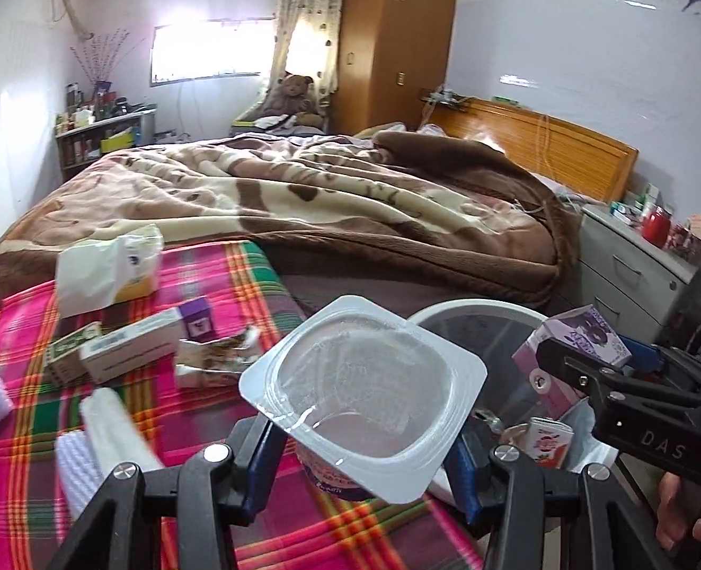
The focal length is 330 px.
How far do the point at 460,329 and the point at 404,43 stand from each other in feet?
6.728

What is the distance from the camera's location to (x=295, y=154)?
123.6 centimetres

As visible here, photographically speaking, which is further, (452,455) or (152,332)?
(152,332)

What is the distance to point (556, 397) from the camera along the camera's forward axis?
145 mm

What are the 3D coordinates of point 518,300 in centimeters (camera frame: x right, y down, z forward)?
(38.4, 3.2, 67.5)

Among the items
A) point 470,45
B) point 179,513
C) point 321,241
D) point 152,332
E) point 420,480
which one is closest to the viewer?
point 179,513

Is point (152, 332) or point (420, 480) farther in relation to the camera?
point (152, 332)

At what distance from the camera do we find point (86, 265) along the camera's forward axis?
0.920 ft

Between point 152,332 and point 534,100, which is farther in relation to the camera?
point 534,100

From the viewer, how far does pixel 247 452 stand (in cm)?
7.5

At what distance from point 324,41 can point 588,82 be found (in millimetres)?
1929

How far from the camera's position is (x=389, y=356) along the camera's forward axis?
0.352 feet

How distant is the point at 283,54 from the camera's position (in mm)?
1971

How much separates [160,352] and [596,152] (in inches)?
57.22

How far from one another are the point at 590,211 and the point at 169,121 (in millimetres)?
2675

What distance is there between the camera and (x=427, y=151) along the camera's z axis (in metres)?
1.105

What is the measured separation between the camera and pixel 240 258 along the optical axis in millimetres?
414

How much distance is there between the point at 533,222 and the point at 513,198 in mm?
138

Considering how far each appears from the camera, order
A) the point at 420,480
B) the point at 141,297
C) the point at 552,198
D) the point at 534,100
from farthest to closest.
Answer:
the point at 534,100 > the point at 552,198 > the point at 141,297 > the point at 420,480

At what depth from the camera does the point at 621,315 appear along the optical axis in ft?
2.224

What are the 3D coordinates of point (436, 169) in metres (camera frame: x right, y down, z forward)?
(0.309, -0.425, 1.111)

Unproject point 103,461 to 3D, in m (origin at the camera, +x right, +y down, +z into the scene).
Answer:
(-0.169, 0.114, 0.148)

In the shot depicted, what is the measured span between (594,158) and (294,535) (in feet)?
4.725
